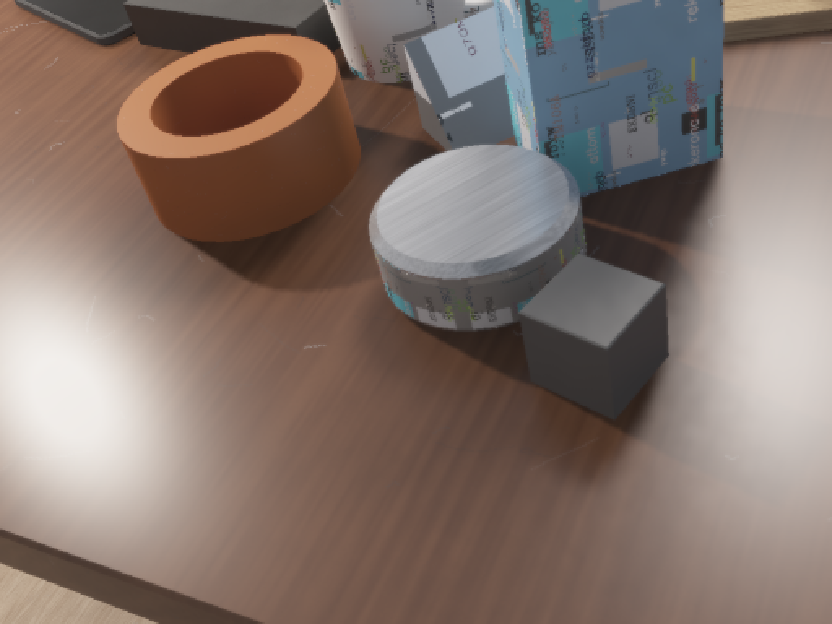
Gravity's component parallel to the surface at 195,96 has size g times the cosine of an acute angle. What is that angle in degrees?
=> 0 degrees
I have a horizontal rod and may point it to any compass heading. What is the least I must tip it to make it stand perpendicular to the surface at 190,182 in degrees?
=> 0 degrees
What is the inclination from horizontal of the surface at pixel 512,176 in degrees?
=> 0 degrees
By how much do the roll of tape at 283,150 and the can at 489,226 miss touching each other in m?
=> 0.054 metres
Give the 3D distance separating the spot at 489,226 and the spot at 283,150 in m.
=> 0.116 metres
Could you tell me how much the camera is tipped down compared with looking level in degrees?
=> 41 degrees
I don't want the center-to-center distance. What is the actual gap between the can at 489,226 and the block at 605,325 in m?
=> 0.014 metres
